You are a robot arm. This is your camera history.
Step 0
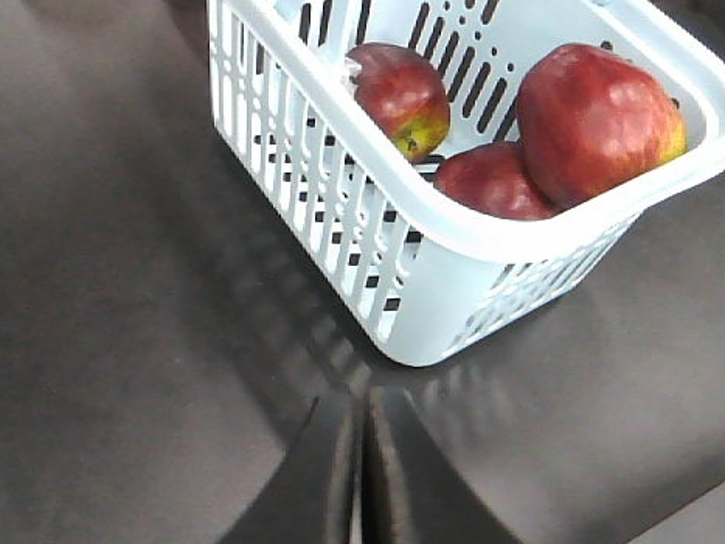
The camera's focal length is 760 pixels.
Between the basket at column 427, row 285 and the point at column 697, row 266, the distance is 25 centimetres.
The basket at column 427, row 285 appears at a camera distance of 36 centimetres.
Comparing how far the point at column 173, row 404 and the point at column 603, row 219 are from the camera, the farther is the point at column 173, row 404.
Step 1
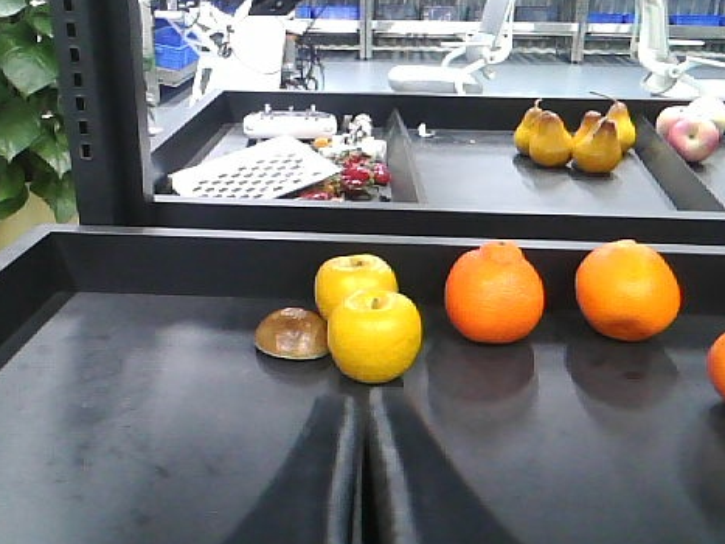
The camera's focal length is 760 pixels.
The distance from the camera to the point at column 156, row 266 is 86 centimetres.
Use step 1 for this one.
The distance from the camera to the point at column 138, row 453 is 61 centimetres.
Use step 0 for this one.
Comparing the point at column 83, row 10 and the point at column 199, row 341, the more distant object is the point at column 83, row 10.
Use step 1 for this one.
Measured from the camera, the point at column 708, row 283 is 82 centimetres away.
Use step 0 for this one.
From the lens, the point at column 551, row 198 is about 39 centimetres away.
